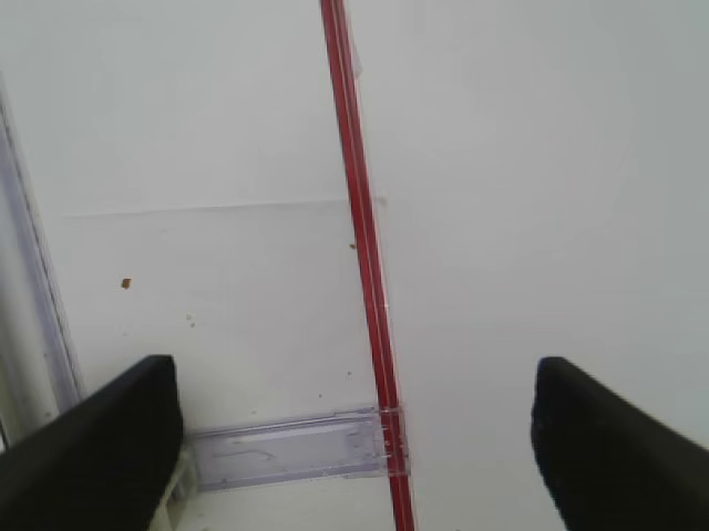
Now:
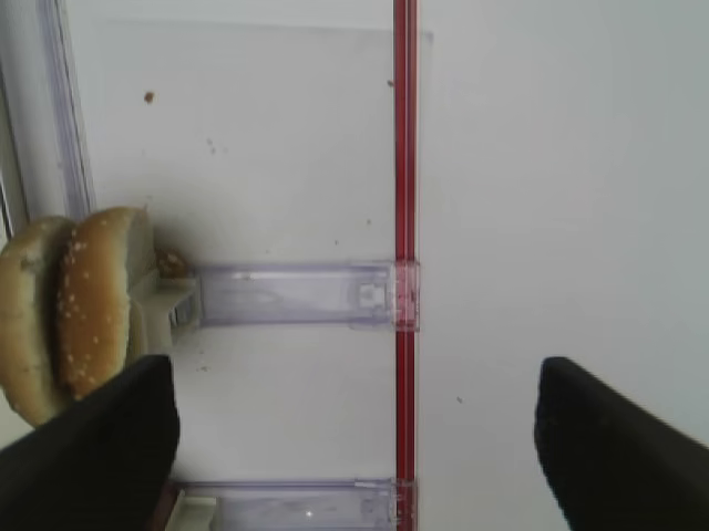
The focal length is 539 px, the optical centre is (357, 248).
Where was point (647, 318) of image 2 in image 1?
hidden
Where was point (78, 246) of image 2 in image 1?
hidden
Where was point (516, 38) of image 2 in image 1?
[466, 194]
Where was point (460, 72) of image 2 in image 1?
[418, 229]
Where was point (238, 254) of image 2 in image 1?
[226, 419]
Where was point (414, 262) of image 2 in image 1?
[398, 409]
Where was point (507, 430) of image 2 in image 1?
out of view
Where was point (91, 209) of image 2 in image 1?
[80, 392]
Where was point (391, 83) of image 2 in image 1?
[353, 246]
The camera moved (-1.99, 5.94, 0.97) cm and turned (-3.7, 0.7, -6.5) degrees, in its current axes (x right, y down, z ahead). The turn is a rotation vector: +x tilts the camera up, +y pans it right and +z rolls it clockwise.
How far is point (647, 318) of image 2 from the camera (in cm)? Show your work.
In image 1: hidden, so can't triangulate
Estimated depth ≈ 28.2 cm
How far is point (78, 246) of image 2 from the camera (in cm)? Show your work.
In image 1: hidden, so can't triangulate
Estimated depth ≈ 20.6 cm
